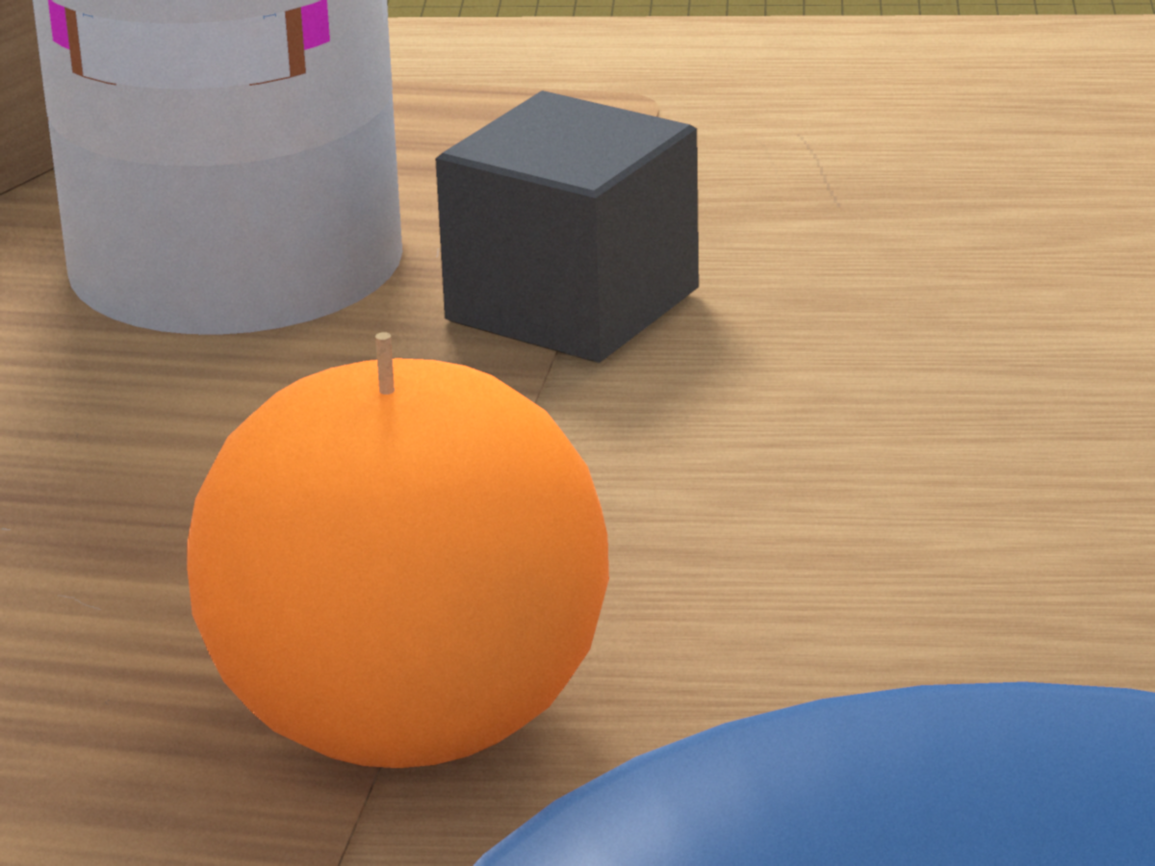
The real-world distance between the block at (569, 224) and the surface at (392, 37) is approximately 195 mm.
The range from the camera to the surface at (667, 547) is 579 mm.
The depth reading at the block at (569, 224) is 628 mm.
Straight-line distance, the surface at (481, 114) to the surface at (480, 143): 115 mm.
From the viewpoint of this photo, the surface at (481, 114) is 758 mm away.
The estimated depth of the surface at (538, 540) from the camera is 488 mm.
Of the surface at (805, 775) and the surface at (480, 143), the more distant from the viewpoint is the surface at (480, 143).
